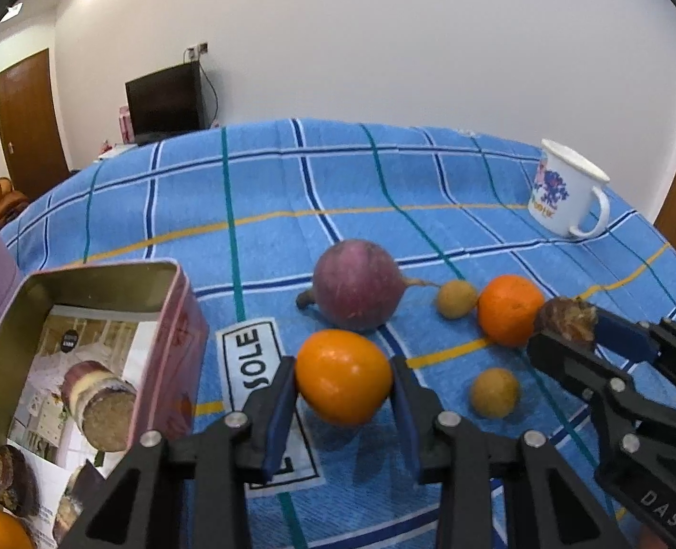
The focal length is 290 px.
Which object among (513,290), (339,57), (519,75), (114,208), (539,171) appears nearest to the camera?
(513,290)

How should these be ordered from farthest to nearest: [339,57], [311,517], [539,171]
[339,57]
[539,171]
[311,517]

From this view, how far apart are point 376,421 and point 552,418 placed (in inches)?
4.25

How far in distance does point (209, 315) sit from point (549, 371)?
7.31 inches

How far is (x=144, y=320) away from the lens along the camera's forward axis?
15.7 centimetres

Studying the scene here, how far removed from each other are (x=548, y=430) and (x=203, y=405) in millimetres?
189

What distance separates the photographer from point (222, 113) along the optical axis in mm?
1407

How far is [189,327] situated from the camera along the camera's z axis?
13.2 cm

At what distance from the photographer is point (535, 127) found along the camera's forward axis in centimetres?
88.0

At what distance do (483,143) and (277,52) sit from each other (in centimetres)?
128.1

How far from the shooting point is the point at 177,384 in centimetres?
10.9

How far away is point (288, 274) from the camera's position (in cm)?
19.9

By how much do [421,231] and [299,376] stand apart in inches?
7.33

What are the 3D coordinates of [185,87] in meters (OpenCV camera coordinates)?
(-0.853, -1.063, 1.219)

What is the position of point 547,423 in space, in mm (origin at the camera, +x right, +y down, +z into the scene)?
(120, 83, 118)

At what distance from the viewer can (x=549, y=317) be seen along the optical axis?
4.17 inches

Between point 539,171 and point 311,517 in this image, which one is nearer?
point 311,517

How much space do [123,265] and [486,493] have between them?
18.4cm

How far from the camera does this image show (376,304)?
141 mm

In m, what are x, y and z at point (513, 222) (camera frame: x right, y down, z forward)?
(0.198, -0.062, 0.283)

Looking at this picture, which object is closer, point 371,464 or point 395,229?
point 371,464

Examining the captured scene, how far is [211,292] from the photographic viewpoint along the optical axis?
0.180 meters
